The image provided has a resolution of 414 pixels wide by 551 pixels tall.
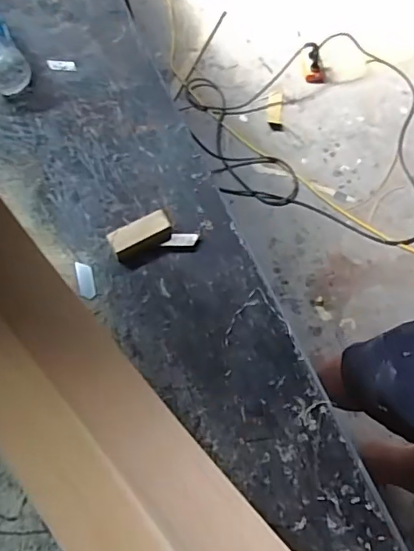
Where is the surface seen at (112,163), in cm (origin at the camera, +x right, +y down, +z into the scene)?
(-13.1, -15.4, 69.2)

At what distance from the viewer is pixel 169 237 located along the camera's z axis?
63.7cm

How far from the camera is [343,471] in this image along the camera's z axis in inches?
21.75

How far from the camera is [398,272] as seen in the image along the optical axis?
1.471 meters

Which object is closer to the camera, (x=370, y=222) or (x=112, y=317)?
(x=112, y=317)

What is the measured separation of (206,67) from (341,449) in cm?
147.6

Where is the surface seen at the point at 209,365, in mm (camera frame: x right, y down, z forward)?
(3, 104, 594)

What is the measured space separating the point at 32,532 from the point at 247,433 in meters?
0.242

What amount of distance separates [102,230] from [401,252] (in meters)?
1.093

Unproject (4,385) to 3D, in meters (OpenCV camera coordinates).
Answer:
(-0.209, 0.114, 0.521)

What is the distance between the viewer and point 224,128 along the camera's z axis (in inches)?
63.79

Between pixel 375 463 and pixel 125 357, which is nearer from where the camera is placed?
pixel 125 357

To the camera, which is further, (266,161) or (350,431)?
(266,161)

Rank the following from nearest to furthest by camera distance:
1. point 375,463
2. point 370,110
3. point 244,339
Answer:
1. point 244,339
2. point 375,463
3. point 370,110

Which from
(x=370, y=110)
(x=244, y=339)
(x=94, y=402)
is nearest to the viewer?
(x=94, y=402)

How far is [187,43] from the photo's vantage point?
5.777ft

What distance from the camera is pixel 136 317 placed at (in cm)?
61.2

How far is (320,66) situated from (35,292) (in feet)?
4.940

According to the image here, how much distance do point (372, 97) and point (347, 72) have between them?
13.9 cm

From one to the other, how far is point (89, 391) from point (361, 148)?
1.383m

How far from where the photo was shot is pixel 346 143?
5.408 feet

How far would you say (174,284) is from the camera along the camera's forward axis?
0.628 metres

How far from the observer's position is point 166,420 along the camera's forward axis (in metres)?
0.535
